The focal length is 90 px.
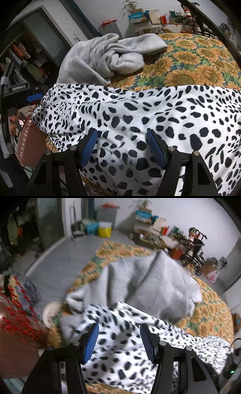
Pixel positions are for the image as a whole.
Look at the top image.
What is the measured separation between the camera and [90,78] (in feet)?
0.67

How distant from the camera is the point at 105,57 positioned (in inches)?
7.33

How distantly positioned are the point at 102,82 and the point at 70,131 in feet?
0.43

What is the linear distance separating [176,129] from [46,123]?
297 millimetres

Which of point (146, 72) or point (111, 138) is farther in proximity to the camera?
point (146, 72)

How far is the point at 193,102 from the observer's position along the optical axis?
104 millimetres

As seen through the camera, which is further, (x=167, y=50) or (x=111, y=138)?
(x=167, y=50)

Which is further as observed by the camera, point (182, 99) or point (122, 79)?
point (122, 79)

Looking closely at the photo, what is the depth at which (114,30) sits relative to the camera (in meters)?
2.05

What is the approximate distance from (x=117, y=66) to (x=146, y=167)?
19.2 centimetres

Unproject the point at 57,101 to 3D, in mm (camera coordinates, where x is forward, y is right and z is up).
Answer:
(210, -173, 10)

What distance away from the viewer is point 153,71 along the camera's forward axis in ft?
0.67

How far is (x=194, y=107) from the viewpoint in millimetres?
100

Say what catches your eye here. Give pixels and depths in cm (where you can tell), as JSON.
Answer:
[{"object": "sunflower cloth", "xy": [196, 60]}, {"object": "spotted garment", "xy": [135, 113], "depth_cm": 13.4}, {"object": "grey sweater", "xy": [98, 60], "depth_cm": 19.3}, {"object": "brown ribbed case", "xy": [30, 148]}]

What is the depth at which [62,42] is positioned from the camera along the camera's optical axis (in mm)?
1623

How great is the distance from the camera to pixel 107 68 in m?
0.20

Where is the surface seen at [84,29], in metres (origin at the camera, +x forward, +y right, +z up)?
(1.882, -1.079, 2.209)

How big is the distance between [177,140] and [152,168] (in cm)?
4.7
